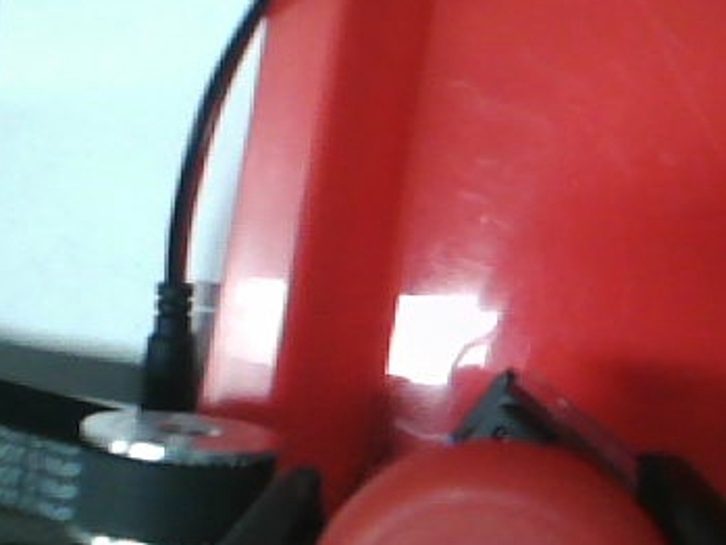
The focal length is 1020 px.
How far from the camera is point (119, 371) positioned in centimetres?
20.9

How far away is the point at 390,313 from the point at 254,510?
0.10 meters

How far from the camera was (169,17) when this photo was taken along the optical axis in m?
0.22

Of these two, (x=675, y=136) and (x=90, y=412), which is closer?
(x=90, y=412)

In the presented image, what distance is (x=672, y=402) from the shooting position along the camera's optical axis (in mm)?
192

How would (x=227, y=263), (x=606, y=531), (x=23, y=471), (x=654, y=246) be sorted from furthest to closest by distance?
1. (x=654, y=246)
2. (x=227, y=263)
3. (x=23, y=471)
4. (x=606, y=531)

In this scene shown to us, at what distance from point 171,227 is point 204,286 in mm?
14

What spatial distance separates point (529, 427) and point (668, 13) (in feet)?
0.32

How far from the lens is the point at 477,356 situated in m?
0.20

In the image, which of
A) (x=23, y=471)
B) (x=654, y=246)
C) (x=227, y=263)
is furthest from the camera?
(x=654, y=246)

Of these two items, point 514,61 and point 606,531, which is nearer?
point 606,531

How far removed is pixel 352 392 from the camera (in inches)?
7.55

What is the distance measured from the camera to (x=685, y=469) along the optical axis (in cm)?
10.7

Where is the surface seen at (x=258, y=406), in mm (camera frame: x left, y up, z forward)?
(17, -22, 168)

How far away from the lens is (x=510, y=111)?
7.87 inches

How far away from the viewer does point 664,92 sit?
19.5 centimetres

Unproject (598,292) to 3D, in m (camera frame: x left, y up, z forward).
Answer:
(-0.046, -0.004, 0.195)

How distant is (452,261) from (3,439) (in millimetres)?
87

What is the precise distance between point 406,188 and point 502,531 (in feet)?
0.40

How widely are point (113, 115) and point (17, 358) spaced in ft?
0.17

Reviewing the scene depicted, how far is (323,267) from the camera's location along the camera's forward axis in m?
0.18

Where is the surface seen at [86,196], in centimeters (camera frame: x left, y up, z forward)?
(5.6, 1.5, 21.6)
